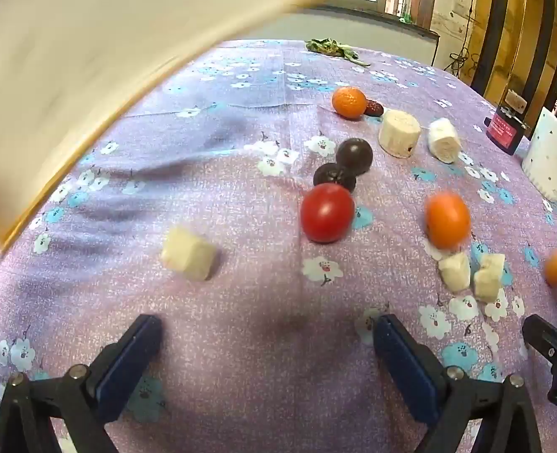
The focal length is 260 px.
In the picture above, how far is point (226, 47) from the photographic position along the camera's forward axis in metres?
0.453

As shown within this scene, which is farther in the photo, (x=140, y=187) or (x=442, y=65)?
(x=442, y=65)

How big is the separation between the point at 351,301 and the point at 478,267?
10.1 centimetres

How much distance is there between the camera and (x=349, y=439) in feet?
0.250

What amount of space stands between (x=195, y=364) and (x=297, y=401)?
0.046 m

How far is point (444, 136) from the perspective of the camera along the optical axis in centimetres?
18.9

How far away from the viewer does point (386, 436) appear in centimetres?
7.5

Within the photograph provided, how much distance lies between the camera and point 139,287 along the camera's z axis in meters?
0.118

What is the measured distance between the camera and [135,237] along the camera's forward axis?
5.44 inches

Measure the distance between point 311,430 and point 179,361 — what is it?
0.064m

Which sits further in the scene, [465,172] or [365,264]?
[465,172]

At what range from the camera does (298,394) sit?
9.0 centimetres

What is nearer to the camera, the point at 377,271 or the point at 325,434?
the point at 325,434

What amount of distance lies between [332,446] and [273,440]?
0.081 ft

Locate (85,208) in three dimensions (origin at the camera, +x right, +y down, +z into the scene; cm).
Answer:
(-14.2, -1.6, 15.1)

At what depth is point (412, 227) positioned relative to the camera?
5.91 inches

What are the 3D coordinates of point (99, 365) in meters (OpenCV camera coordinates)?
(-0.059, 0.045, 0.061)

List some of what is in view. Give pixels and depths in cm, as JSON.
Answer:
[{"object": "orange fruit", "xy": [447, 219], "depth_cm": 12.2}, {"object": "red tomato", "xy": [327, 213], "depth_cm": 12.5}, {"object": "purple flowered tablecloth", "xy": [228, 373], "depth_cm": 9.5}]
